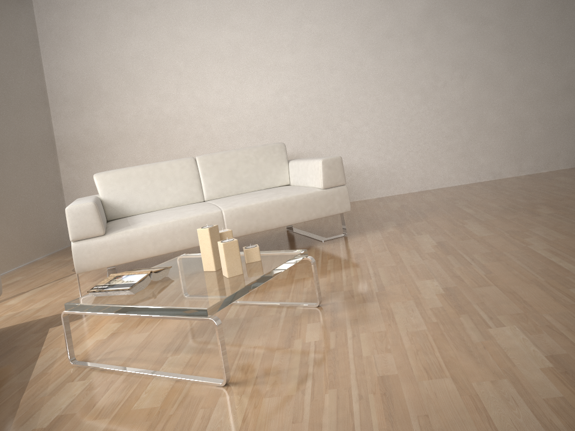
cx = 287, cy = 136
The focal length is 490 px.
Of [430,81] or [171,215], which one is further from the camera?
[430,81]

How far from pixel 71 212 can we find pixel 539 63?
450cm

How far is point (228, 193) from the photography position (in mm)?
3711

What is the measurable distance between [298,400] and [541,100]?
4499 millimetres

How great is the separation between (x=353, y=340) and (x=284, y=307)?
531mm

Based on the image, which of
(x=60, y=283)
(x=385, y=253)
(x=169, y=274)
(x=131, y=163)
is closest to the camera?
(x=169, y=274)

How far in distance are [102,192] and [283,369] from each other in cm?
227

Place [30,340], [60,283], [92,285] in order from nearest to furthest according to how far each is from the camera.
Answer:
[30,340] → [92,285] → [60,283]

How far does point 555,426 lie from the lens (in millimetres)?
1115

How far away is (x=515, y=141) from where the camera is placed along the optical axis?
16.3 feet

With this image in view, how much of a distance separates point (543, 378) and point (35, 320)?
2.49 meters

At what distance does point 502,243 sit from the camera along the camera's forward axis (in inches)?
105

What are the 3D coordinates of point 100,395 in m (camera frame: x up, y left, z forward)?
(-0.87, 0.63, 1.64)

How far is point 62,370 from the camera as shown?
1920 mm

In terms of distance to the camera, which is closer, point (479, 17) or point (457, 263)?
point (457, 263)

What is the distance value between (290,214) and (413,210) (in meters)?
1.32

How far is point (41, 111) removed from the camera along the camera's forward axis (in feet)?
17.2

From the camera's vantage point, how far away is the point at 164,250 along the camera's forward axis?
295 centimetres

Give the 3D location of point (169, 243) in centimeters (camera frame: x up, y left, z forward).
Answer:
(-64, 71, 295)

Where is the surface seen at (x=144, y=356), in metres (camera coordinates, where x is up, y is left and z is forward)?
(-0.86, 0.56, 1.92)

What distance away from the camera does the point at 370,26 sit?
5.10 meters

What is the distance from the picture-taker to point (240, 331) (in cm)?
202

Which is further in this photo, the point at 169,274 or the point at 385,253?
the point at 385,253
